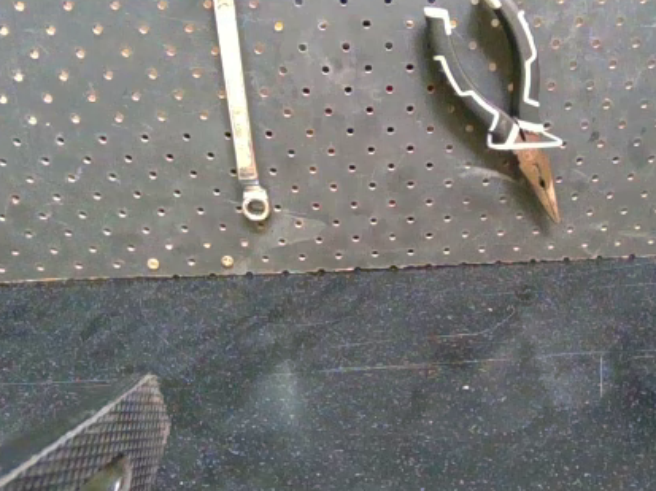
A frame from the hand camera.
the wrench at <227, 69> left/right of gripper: left
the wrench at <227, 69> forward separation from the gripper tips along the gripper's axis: 23.7cm
